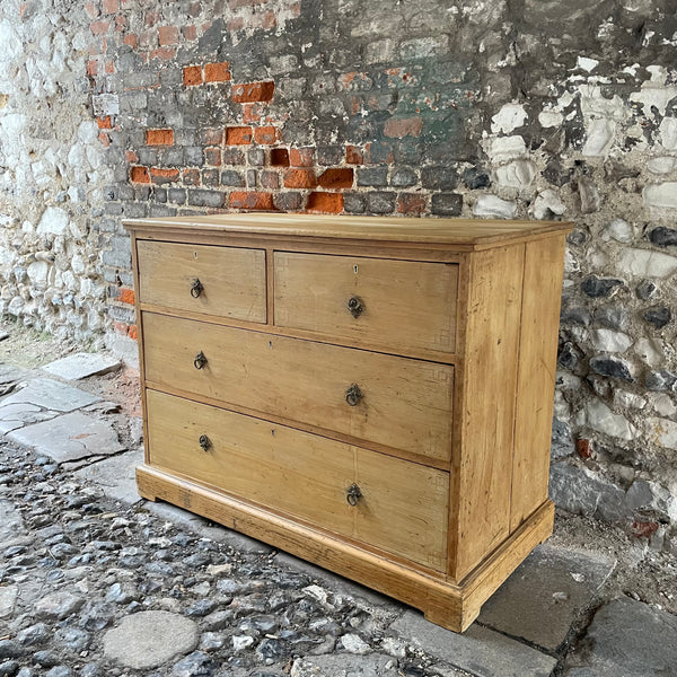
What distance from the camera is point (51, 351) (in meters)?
4.31

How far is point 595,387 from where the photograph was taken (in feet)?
7.43

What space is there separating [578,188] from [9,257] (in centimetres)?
386

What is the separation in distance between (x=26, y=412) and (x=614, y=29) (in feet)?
9.92

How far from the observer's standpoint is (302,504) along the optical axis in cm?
217

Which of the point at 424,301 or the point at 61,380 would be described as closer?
the point at 424,301

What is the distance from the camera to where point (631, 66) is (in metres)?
2.02

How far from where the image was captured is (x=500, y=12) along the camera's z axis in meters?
2.24

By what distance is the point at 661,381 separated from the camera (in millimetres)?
2123

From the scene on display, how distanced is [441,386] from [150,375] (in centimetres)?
121

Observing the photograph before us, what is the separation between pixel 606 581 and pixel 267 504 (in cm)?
107

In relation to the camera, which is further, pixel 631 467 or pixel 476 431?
pixel 631 467

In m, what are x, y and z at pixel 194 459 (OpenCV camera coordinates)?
(-0.51, 0.43, 2.47)

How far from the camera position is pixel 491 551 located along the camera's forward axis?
2.03m

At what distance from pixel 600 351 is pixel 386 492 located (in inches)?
33.5

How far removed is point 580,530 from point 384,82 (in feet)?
5.64

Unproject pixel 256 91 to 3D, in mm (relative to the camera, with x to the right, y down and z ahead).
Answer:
(-352, -1060, 2998)

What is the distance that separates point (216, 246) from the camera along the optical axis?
7.30ft

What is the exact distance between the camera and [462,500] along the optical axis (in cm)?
183

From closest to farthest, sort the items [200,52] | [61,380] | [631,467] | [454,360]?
[454,360]
[631,467]
[200,52]
[61,380]

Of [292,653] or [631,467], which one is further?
[631,467]

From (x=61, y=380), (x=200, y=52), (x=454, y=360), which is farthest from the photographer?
(x=61, y=380)

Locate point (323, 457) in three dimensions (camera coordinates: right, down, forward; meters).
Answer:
(-0.05, 0.36, 2.09)
